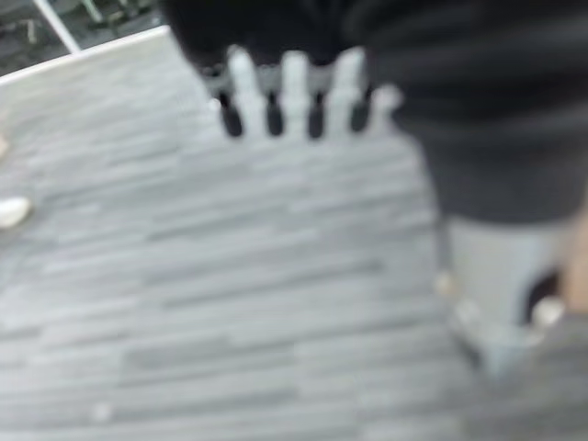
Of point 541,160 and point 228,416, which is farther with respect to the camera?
point 228,416

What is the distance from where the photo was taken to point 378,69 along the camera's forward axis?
4.60 inches

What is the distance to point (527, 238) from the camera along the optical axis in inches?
5.41

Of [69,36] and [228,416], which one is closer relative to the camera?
[228,416]

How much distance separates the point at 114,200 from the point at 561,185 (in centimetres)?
97.8

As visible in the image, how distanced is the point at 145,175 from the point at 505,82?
968mm

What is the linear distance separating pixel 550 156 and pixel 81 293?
82.3cm

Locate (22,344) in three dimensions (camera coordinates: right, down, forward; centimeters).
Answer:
(-58.5, 22.7, 60.2)

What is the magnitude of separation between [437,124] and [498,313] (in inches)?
5.03

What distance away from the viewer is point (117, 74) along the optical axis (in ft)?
4.637

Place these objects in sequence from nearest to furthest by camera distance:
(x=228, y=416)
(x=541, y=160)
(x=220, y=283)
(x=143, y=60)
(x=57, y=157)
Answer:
1. (x=541, y=160)
2. (x=228, y=416)
3. (x=220, y=283)
4. (x=57, y=157)
5. (x=143, y=60)

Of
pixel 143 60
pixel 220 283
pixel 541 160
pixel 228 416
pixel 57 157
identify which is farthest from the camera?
pixel 143 60

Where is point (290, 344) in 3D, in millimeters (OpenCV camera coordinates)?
(-16, 181, 489)

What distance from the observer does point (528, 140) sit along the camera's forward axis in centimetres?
10.3

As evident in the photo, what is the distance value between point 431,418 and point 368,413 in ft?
0.267

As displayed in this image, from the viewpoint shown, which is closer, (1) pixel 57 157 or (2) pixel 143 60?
(1) pixel 57 157

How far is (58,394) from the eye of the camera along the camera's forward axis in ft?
1.716

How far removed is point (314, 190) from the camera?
70.3 cm

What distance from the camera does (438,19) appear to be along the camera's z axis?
9.3 cm

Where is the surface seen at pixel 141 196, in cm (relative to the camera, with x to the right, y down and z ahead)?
(-45.8, -12.0, 83.5)

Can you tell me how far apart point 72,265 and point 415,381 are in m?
0.802

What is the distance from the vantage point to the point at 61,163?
101.2cm

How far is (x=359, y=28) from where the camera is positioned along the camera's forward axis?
0.114 meters
